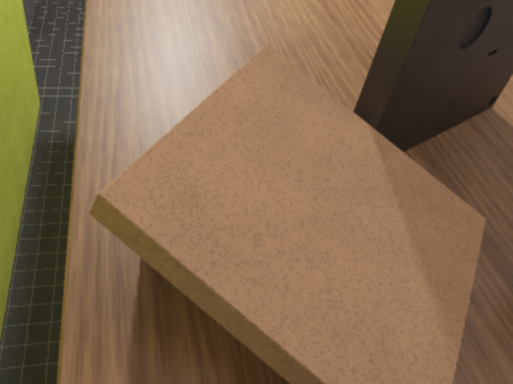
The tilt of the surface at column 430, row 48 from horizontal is 90°.
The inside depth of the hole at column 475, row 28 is 3 mm.
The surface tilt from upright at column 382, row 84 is 0°.
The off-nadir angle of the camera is 45°.
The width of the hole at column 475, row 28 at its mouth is 31 mm.
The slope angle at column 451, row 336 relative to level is 20°.
